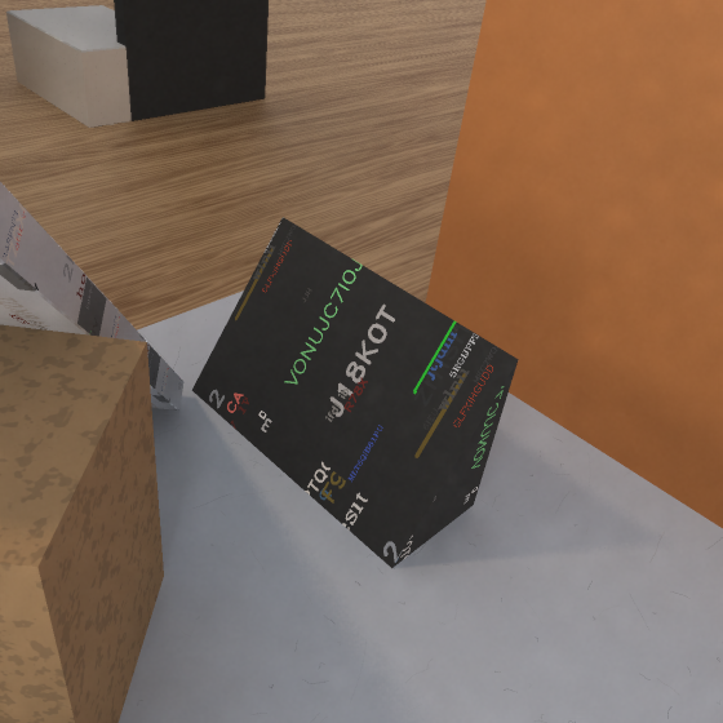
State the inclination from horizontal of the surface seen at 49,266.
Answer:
About 90°
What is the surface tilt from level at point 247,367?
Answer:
About 57°
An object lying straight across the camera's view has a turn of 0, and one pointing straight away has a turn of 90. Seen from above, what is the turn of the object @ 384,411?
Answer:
About 45°
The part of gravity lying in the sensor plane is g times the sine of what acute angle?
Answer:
About 53°
